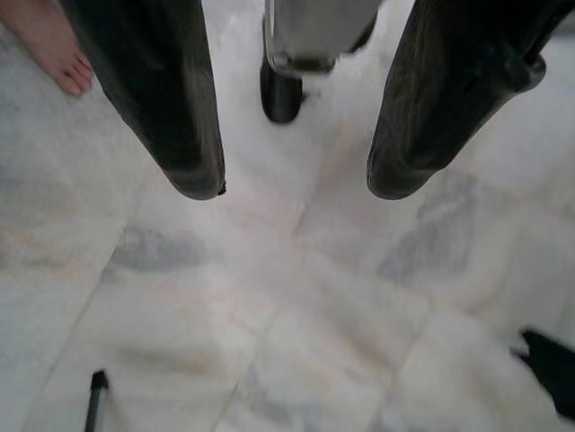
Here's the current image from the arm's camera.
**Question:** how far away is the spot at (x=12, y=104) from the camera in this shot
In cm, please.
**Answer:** 59.6cm

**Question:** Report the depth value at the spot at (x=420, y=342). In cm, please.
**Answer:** 70.1cm

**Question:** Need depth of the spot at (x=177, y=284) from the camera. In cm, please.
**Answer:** 64.2cm

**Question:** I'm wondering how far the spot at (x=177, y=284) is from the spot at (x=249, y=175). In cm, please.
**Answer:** 23.6cm

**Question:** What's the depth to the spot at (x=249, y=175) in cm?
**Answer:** 62.9cm

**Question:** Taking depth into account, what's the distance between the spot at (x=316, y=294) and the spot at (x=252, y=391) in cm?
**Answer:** 22.3cm

